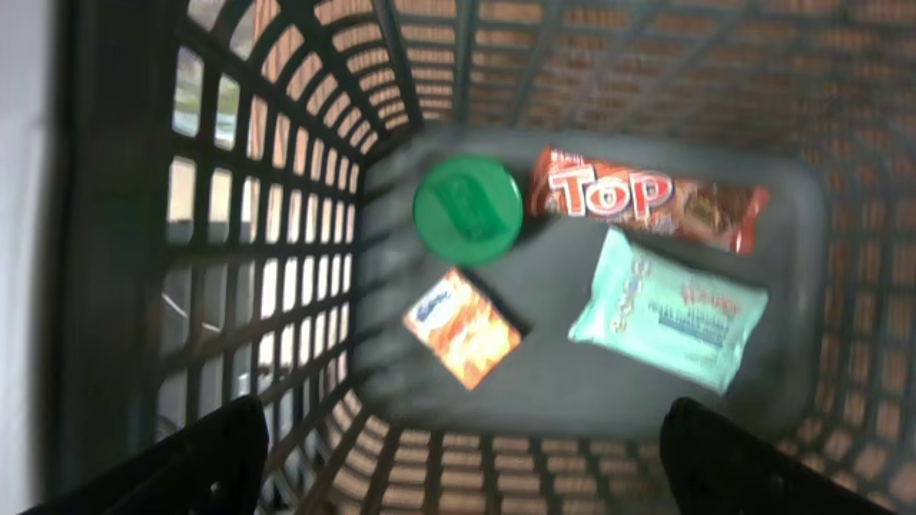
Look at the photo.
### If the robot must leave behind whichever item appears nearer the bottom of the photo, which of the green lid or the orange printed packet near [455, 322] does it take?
the green lid

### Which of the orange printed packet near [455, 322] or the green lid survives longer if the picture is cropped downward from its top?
the orange printed packet

